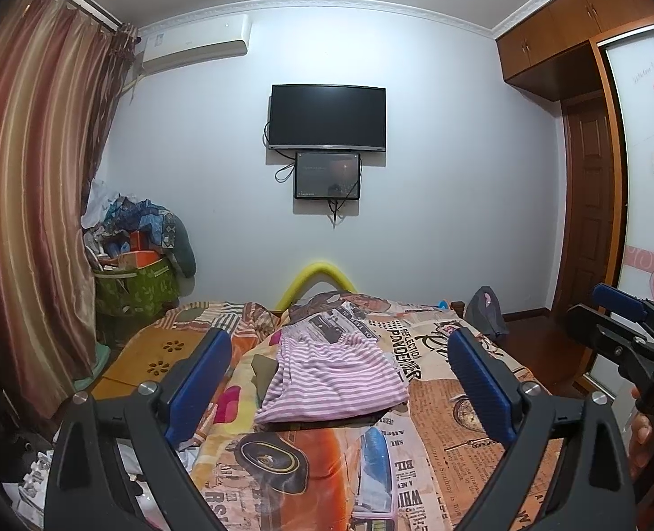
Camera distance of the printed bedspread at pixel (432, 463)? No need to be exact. About 33 cm from the camera.
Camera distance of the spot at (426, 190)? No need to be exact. About 170 cm from the camera.
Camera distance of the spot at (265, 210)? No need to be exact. About 168 cm from the camera.
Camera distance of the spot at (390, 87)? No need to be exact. About 152 cm from the camera.
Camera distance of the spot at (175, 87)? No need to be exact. About 144 cm from the camera.
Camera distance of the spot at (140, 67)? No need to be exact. About 134 cm from the camera.
